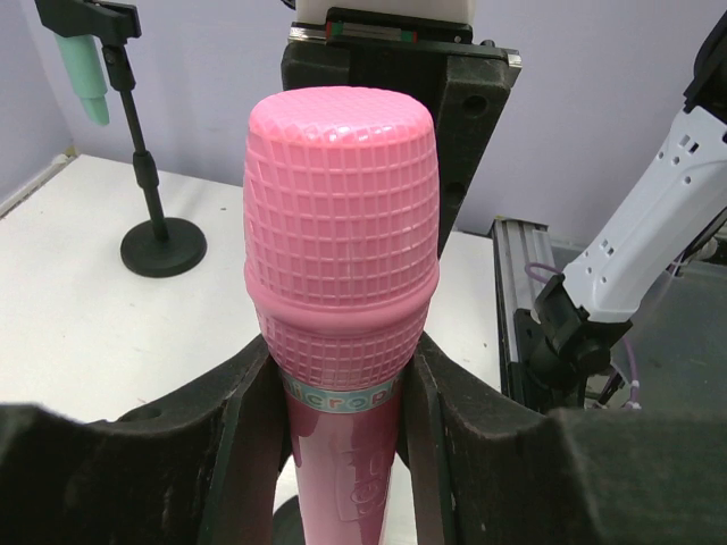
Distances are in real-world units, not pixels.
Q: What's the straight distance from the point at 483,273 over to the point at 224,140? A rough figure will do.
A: Roughly 466mm
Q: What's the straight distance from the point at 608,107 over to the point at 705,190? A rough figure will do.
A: Roughly 334mm
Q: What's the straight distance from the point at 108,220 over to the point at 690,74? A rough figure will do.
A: Roughly 816mm
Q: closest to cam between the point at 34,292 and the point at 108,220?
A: The point at 34,292
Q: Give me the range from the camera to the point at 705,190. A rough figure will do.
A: Roughly 333mm
